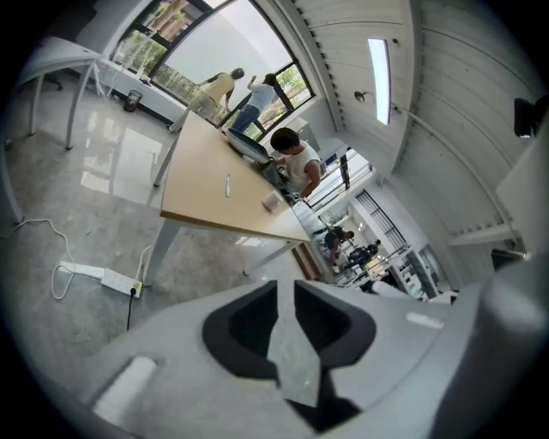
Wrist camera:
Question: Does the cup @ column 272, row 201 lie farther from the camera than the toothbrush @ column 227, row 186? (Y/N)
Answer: Y

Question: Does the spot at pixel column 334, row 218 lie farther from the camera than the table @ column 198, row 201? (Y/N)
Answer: Y

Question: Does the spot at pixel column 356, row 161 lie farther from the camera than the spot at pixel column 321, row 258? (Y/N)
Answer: Y

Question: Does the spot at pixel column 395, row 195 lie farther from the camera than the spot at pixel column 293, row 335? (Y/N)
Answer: Y

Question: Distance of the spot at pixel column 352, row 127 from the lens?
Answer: approx. 2.53 meters

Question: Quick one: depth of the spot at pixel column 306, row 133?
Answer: approx. 2.39 meters

